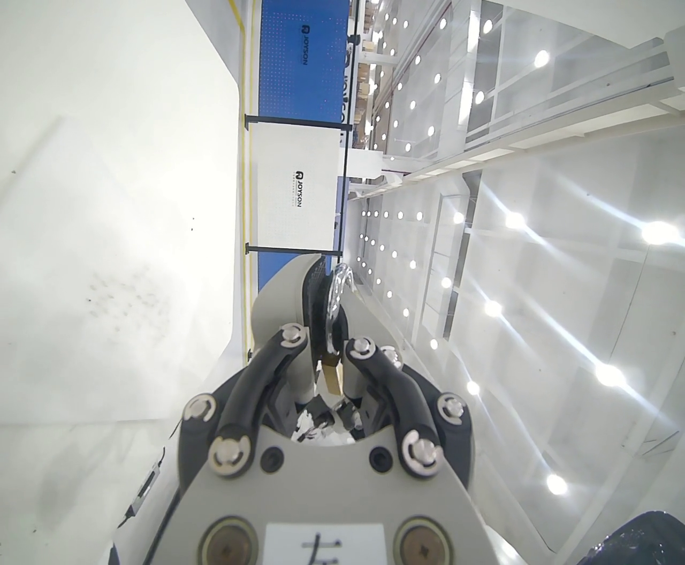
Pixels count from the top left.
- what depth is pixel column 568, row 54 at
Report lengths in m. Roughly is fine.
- 5.6 metres
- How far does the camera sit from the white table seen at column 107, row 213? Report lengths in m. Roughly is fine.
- 0.2 metres
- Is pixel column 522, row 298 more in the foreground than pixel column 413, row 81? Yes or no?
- Yes
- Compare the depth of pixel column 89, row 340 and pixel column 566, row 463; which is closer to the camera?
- Pixel column 89, row 340
